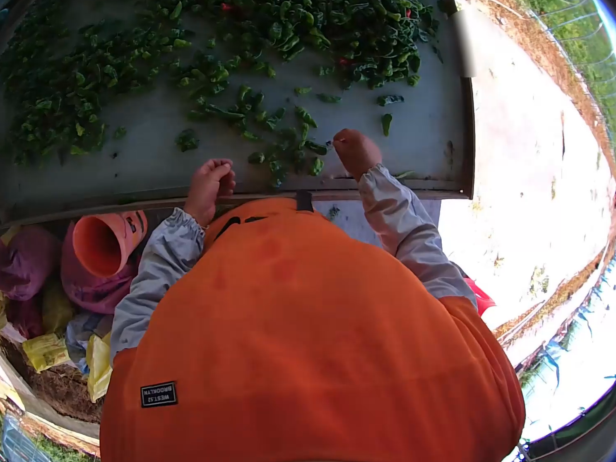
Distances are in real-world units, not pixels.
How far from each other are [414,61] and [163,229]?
0.712 metres

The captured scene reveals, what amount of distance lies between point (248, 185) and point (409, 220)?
1.117 ft

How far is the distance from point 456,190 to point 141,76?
0.899 meters

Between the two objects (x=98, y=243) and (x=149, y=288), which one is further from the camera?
(x=98, y=243)

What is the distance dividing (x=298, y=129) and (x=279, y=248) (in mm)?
360

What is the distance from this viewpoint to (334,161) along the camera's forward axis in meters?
0.578

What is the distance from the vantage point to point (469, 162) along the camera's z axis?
651mm

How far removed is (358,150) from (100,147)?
23.49 inches

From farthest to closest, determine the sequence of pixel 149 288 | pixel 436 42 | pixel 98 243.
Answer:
pixel 98 243, pixel 436 42, pixel 149 288

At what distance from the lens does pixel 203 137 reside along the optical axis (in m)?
0.494

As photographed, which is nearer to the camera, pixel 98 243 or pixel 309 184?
pixel 309 184

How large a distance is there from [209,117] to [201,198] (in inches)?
8.00

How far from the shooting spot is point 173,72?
42.9 cm

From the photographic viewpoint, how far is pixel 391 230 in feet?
1.273

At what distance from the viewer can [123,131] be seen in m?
0.444

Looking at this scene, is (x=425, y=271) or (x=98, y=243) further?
(x=98, y=243)

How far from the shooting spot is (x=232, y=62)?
1.470 feet

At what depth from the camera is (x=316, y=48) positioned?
1.548 ft

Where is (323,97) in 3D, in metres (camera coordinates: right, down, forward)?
(0.040, -0.301, 0.520)

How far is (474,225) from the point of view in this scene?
193.7cm

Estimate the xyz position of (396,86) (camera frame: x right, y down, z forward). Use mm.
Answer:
(226, -359, 533)

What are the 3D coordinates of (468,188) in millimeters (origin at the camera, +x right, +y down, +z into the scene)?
(504, -132, 675)

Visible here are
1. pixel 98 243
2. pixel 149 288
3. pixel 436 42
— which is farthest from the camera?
pixel 98 243
